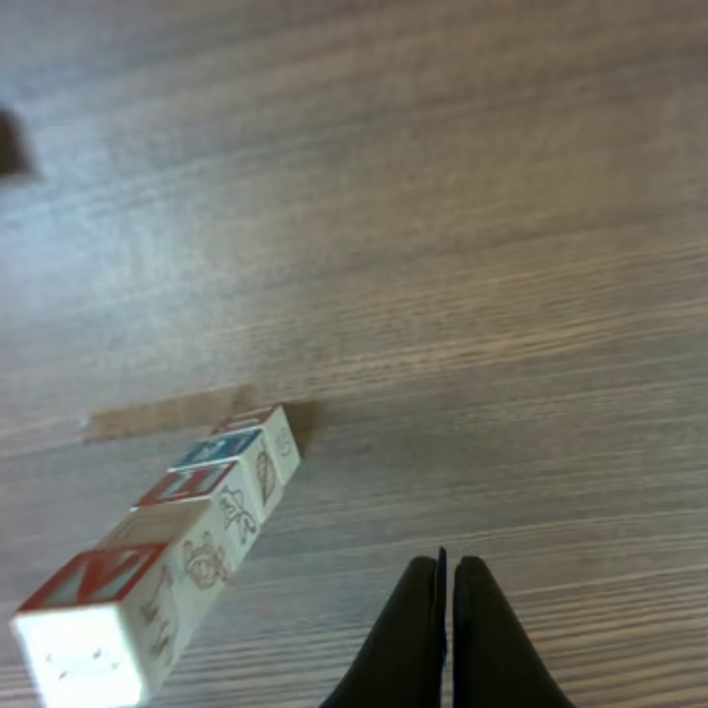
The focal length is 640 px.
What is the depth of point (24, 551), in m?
0.33
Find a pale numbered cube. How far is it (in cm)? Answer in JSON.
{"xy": [268, 419], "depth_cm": 28.0}
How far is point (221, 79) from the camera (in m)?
0.27
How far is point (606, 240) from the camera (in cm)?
27.5
